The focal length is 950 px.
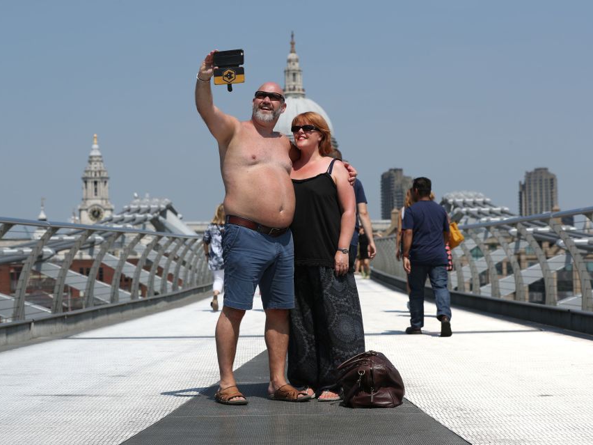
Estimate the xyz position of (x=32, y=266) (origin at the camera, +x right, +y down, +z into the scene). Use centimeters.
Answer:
(-251, 42, 902)

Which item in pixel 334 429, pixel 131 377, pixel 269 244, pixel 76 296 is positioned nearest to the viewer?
pixel 334 429

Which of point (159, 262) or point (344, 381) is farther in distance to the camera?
point (159, 262)

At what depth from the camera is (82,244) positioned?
34.5 feet

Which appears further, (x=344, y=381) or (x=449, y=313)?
(x=449, y=313)

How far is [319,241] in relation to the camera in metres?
5.40

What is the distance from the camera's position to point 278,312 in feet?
17.4

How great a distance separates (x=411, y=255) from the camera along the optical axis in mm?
9748

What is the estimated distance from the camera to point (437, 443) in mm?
3911

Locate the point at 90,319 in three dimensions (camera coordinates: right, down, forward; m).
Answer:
(-2.43, 1.14, 11.15)

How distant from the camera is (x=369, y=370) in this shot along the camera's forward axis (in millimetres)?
4918

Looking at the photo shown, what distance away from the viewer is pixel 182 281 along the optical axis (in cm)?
1944

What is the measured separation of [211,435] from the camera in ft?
13.5

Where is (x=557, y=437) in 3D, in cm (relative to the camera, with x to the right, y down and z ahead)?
(109, 90, 399)

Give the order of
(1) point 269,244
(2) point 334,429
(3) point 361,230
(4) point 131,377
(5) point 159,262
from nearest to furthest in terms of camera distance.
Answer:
(2) point 334,429 → (1) point 269,244 → (4) point 131,377 → (3) point 361,230 → (5) point 159,262

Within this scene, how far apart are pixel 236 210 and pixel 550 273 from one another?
6.84 meters

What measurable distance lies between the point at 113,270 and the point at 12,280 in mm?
3924

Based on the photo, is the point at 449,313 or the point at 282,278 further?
the point at 449,313

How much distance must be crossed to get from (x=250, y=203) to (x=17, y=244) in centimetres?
510

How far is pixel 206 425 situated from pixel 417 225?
5.65m

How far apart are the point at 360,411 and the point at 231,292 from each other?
94 cm

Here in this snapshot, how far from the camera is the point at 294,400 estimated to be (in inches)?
201

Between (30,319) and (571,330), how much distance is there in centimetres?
534
